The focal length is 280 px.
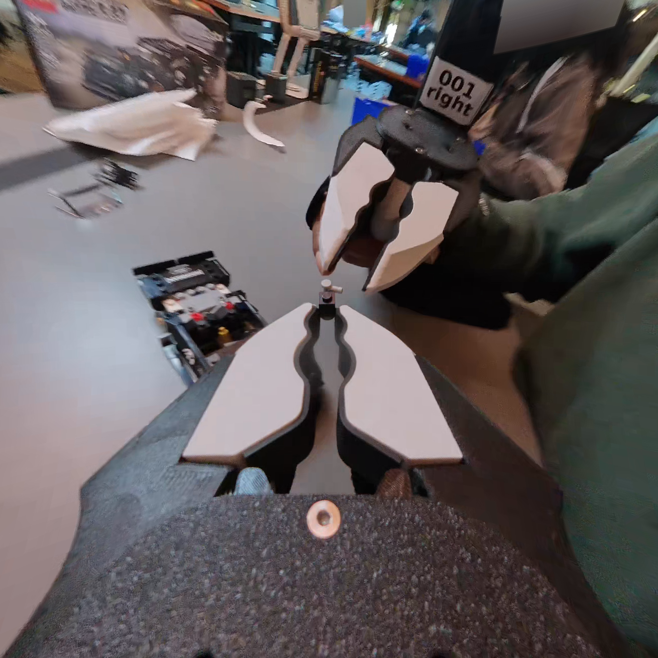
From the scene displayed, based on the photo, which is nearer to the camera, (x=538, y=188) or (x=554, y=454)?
(x=554, y=454)

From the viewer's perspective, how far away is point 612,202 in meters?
0.258

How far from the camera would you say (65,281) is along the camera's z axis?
22.2cm

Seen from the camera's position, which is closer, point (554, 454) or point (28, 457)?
point (28, 457)

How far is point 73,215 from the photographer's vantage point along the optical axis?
0.895 ft

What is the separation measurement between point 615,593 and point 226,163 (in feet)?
1.963

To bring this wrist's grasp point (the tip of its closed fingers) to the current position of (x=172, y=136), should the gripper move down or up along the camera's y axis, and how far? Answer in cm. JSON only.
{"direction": "up", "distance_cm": 26.9}

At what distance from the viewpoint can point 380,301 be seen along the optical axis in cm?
31.1

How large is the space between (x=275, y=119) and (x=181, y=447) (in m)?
0.843

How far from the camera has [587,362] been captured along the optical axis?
21.5 cm

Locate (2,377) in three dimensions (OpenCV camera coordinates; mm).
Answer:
(-198, 30, 168)

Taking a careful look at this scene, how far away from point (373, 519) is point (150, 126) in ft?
1.710

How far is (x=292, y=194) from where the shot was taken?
428 millimetres

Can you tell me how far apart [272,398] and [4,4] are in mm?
3467

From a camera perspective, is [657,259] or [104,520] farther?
[657,259]

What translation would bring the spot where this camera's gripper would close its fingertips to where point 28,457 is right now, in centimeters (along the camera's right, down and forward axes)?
(-15.9, 7.8, 0.4)

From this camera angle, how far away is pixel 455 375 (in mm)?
266

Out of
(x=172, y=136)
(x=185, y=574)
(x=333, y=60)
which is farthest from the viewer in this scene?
(x=333, y=60)

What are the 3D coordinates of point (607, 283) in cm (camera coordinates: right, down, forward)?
(22.2, -3.6, 22.0)

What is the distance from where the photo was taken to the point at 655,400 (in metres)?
0.166

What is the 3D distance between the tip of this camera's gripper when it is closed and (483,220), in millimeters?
233

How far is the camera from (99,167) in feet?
1.109

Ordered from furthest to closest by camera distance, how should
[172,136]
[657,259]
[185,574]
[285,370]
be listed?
[172,136], [657,259], [285,370], [185,574]

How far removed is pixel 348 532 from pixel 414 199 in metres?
0.164

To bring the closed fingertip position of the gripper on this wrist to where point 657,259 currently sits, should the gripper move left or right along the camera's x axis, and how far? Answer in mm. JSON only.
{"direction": "right", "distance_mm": 236}

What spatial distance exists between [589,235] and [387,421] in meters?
0.324

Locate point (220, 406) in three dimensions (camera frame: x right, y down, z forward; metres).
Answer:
(-0.029, 0.021, 0.074)
